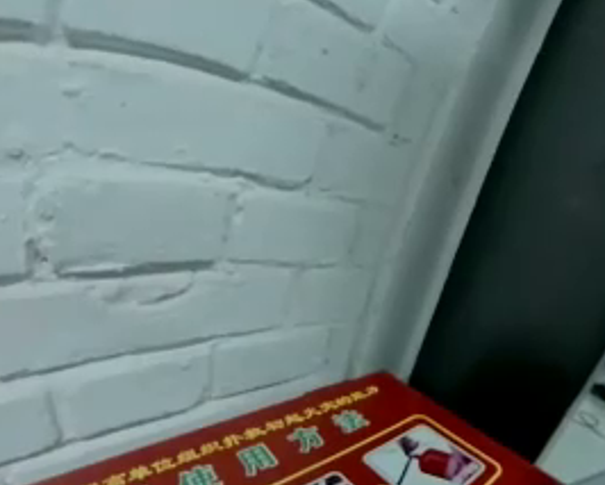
**Question:** Give the depth of point (173, 417) relative to the camera. In mm, please. Answer in a sentence.
**Answer:** From the viewpoint of this photo, point (173, 417) is 279 millimeters away.

**Question:** quick check: point (344, 74) or point (483, 210) closer to cam? Answer in a sentence.
**Answer:** Weighing point (344, 74) against point (483, 210) for camera distance, the nearer is point (344, 74).

**Question:** Point (506, 169) is it farther from camera than point (601, 274)?
**Answer:** Yes.

**Question:** i need the depth for point (267, 130)
In mm, please. Answer in a sentence.
**Answer:** The distance between the lens and point (267, 130) is 255 millimeters.

**Question:** How far is point (173, 417) located from point (483, 210) (mm)? Answer in a sentence.
**Answer:** The segment joining point (173, 417) and point (483, 210) has a length of 353 millimeters.

**Question:** Give me the range from the camera to point (226, 322). In mm, please. Answer in a sentence.
**Answer:** The distance from the camera to point (226, 322) is 285 millimeters.

